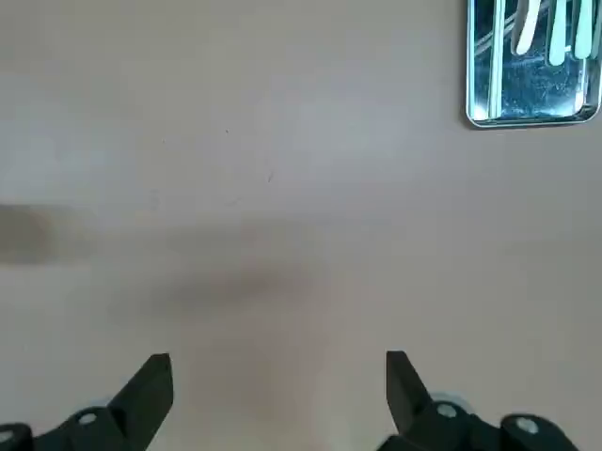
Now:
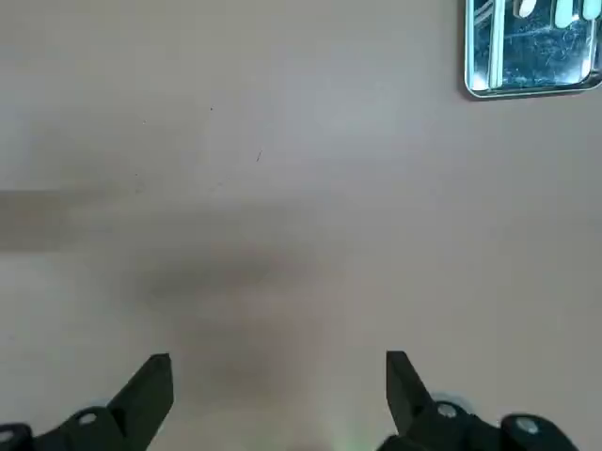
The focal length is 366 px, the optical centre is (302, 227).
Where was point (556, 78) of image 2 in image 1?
[551, 111]
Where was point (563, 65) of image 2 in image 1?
[558, 99]
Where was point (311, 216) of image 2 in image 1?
[319, 235]
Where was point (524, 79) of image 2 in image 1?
[521, 111]
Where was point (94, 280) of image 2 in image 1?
[107, 291]
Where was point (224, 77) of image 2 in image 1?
[240, 102]
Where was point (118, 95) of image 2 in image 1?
[139, 116]
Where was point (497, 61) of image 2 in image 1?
[496, 91]
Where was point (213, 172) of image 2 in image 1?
[227, 190]
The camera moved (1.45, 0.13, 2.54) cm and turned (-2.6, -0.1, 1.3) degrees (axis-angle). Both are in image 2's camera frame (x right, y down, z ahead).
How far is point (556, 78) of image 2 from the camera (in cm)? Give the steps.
Same point in image 1: (551, 111)
Lens distortion: small
Without the rotation = (551, 111) rotated by (2.6, 0.1, -1.3) degrees = (553, 87)
Disparity in y = 87 - 78 = 9 px, too small to triangulate
Depth ≈ 52.9 cm
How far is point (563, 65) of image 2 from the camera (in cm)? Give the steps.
Same point in image 1: (558, 99)
Lens distortion: small
Without the rotation = (558, 99) rotated by (2.6, 0.1, -1.3) degrees = (560, 74)
Disparity in y = 74 - 65 = 9 px, too small to triangulate
Depth ≈ 52.6 cm
